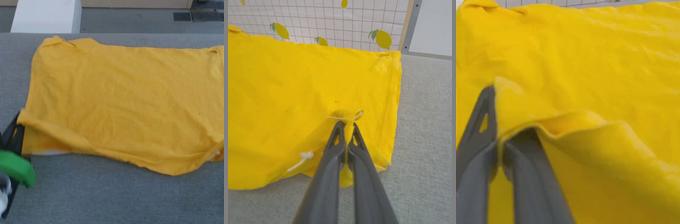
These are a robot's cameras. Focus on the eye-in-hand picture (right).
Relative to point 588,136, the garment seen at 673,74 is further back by 187 mm.
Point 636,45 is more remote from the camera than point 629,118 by 72 mm.
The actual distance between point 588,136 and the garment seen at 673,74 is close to 211 mm.
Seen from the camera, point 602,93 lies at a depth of 272 mm.
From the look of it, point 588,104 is 256 mm from the camera.
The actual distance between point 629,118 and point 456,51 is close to 171 mm.
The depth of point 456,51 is 272 mm.
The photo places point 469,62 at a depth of 266 mm.
